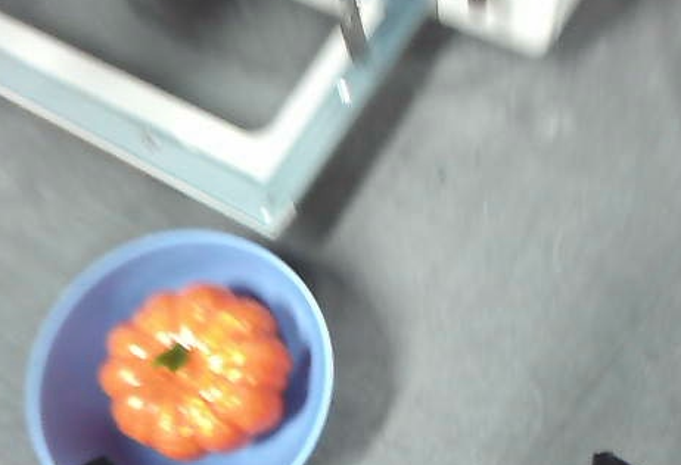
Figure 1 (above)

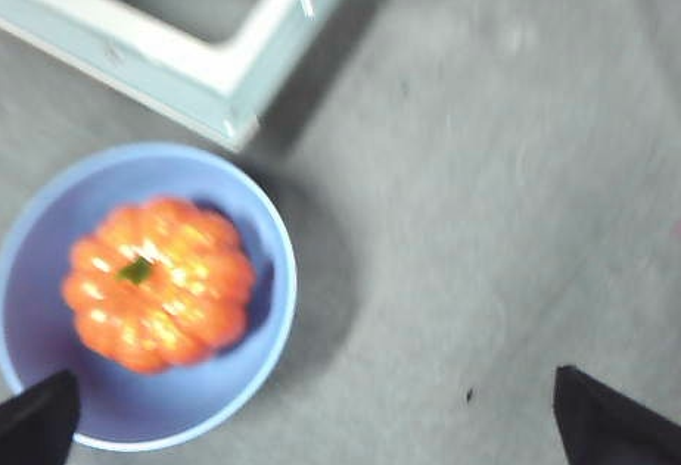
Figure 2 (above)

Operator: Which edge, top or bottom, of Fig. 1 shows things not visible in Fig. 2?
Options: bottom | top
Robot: top
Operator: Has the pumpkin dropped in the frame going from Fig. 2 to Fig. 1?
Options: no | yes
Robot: yes
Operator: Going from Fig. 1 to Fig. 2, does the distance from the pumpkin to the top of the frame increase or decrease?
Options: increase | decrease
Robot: decrease
